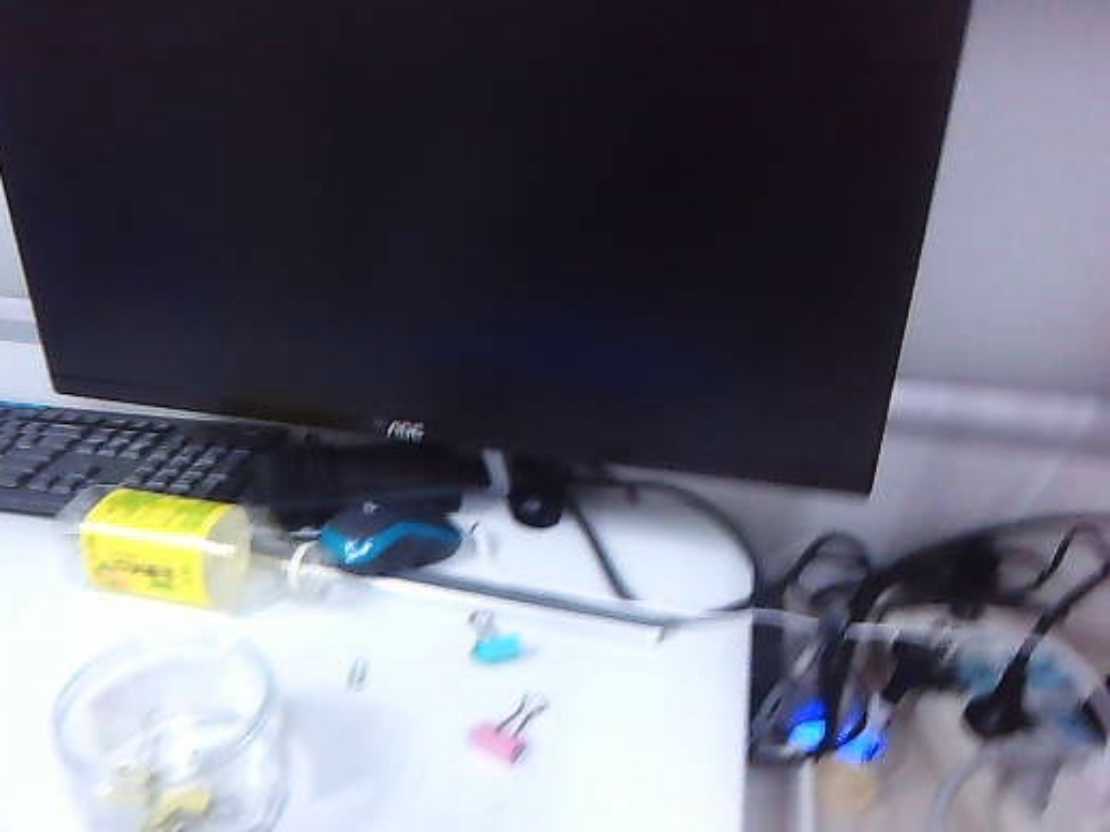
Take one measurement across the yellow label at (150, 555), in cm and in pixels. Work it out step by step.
Actual span ≈ 6.4 cm
Edge pixels: (145, 595), (160, 493)
Span in the image = √((160 − 145)² + (595 − 493)²) = 103 px
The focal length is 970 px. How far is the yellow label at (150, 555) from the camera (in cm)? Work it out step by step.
Distance = focal length × actual span ÷ span in the image = 970 × 6.4 ÷ 103 = 60.3 cm
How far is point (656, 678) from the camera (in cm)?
54.2
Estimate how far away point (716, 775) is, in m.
0.481
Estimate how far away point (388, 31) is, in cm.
49.6
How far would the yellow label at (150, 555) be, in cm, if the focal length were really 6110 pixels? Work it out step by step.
Distance = focal length × actual span ÷ span in the image = 6110 × 6.4 ÷ 103 = 379.7 cm
